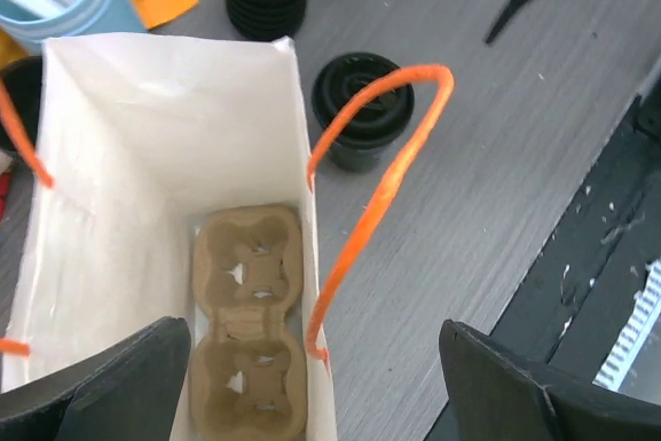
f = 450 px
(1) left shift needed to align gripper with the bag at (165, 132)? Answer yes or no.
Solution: Yes.
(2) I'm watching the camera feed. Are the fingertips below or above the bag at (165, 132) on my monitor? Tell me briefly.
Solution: In the camera image, the fingertips are below the bag at (165, 132).
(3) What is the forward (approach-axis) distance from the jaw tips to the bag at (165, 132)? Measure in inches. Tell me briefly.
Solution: 6.1 in ahead.
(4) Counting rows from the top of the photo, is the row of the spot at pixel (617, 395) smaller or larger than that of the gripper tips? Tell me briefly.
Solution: The row number is larger for the spot at pixel (617, 395).
